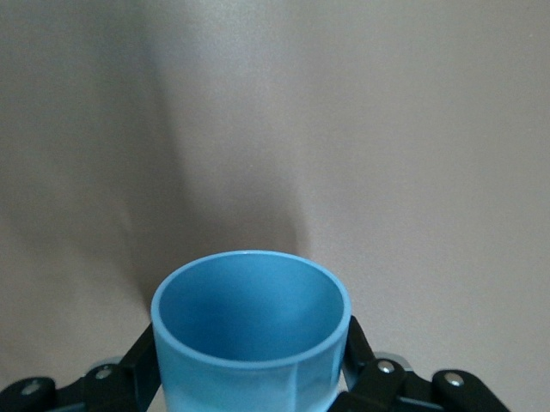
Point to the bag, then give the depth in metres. not in this picture
